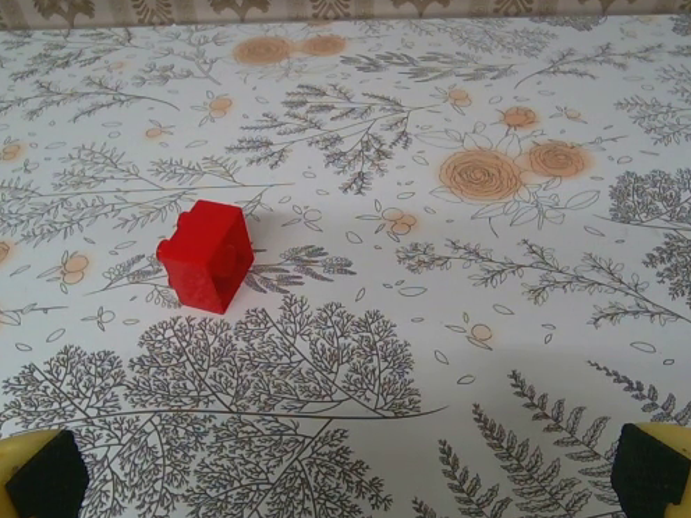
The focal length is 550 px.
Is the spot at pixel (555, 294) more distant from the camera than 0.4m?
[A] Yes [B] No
B
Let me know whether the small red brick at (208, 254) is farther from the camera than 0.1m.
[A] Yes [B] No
A
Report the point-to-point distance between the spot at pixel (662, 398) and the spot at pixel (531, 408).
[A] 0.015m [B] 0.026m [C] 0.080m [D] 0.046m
D
